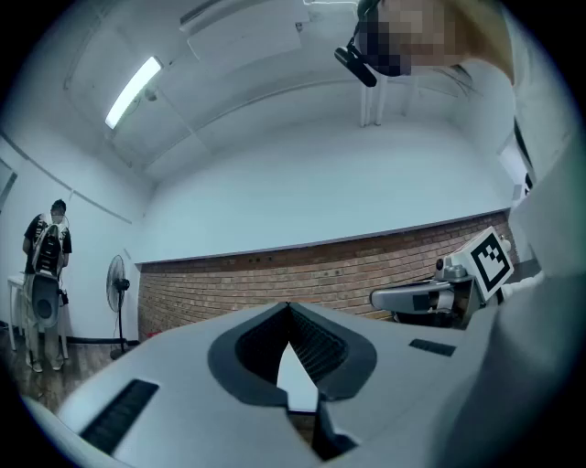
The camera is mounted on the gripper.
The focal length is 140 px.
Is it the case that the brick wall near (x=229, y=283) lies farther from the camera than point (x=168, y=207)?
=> no
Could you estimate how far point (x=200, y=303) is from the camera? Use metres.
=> Point (x=200, y=303) sits about 1.219 m away.
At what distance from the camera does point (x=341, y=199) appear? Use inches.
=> 43.3 in or so.
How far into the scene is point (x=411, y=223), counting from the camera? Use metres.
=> 0.885 m.
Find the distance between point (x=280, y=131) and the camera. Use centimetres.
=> That's 167.7 cm.
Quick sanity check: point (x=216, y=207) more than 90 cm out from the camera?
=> yes
